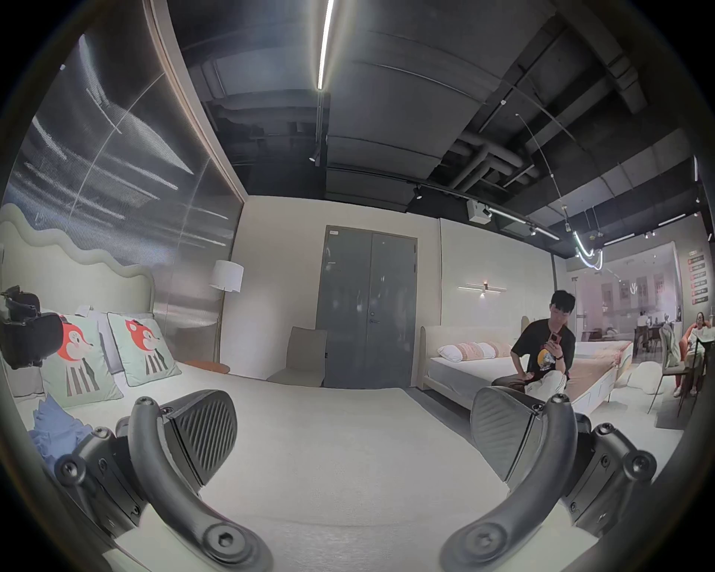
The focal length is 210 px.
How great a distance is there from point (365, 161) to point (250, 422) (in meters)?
2.627

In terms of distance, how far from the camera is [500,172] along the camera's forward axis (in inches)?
120.46

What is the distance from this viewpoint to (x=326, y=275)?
2.946 meters

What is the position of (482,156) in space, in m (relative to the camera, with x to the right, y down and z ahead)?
(1.874, -1.970, 2.434)

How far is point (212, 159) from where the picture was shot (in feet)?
5.757

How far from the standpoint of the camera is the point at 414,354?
117.36 inches

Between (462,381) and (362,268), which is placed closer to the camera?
(462,381)

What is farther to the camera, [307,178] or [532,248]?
[532,248]

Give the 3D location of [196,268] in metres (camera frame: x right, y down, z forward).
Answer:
(-1.778, -0.205, 1.886)

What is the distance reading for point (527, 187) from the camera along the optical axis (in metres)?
2.848

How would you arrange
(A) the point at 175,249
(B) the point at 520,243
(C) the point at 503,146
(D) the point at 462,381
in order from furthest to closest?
(B) the point at 520,243 → (C) the point at 503,146 → (D) the point at 462,381 → (A) the point at 175,249

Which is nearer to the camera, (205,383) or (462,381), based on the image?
(205,383)

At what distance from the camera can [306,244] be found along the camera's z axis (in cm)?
296.4

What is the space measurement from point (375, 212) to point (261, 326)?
2.418m

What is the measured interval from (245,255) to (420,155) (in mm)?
2661

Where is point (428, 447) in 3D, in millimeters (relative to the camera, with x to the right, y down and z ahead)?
(254, 577, 596)

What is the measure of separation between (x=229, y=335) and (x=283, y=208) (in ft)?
6.708

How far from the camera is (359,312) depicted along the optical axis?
2.949 metres

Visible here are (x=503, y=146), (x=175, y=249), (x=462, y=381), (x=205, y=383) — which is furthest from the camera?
(x=503, y=146)

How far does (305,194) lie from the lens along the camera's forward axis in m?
3.093

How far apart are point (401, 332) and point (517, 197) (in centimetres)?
346.4

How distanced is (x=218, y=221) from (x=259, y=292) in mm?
1122

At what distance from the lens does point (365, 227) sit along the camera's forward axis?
10.348 ft
